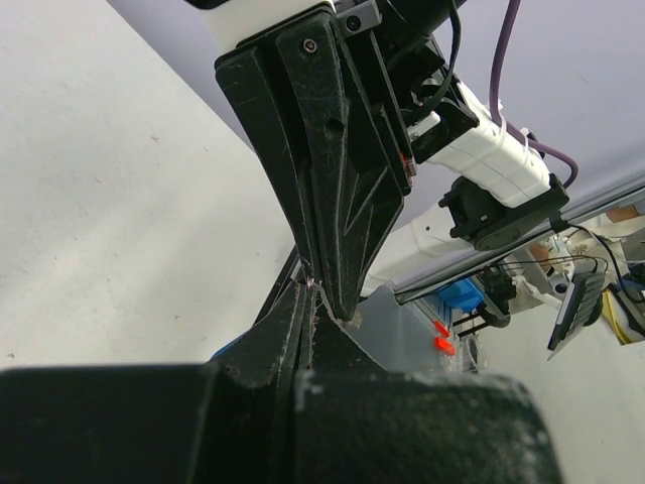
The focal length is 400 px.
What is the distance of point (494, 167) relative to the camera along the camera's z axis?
386 mm

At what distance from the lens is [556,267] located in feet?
2.852

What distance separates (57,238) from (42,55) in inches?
12.06

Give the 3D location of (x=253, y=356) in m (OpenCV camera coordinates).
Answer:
(-0.014, 0.022, 0.081)

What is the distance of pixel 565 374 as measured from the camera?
91.03 inches

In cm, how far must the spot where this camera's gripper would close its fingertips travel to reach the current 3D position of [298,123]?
7.8

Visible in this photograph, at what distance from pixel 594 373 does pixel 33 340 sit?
265.5cm

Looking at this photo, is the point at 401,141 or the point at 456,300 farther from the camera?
the point at 456,300

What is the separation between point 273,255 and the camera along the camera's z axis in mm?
751

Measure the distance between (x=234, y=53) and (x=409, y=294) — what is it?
0.882 metres

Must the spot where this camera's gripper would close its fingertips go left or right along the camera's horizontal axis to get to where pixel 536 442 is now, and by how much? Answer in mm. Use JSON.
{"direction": "right", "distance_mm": 22}

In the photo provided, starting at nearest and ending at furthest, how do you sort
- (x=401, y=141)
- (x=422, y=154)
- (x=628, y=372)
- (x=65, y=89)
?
(x=401, y=141)
(x=422, y=154)
(x=65, y=89)
(x=628, y=372)

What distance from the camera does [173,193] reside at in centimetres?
64.6

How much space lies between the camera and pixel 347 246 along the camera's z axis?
6.90 inches

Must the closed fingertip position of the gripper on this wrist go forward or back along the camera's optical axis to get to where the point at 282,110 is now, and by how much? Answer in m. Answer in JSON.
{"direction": "forward", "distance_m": 0.024}

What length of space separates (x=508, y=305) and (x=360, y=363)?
1.681m

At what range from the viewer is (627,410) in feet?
6.608

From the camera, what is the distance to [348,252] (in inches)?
6.92

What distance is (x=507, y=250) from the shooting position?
2.751ft

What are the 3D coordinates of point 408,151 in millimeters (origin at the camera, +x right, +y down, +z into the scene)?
(47, -50, 211)

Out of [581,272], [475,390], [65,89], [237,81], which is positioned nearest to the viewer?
[475,390]

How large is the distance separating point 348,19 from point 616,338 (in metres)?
2.782

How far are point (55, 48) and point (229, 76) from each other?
2.030 feet

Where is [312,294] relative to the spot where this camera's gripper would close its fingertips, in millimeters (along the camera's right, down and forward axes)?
(3, -2, -22)

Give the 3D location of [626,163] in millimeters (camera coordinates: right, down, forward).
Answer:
(559, -151, 715)

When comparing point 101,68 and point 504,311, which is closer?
point 101,68
